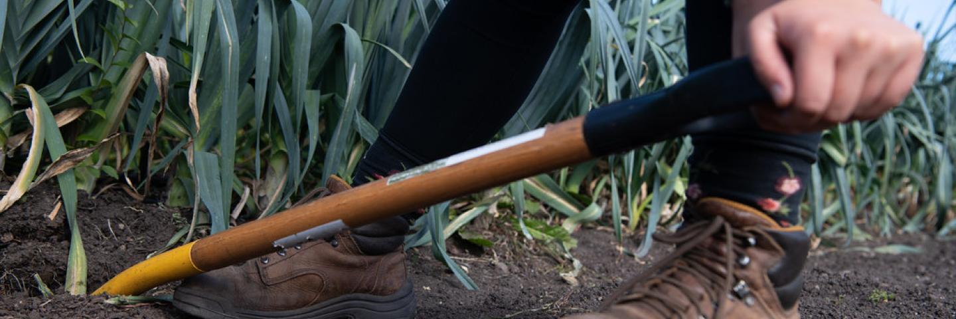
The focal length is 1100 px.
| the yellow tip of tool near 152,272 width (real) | 3.3 centimetres. |
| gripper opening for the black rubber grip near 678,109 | 4.1 centimetres. |
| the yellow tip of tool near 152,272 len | 12.0 centimetres. |
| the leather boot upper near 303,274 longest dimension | 27.3 centimetres. |
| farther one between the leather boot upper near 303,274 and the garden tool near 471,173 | The leather boot upper. |
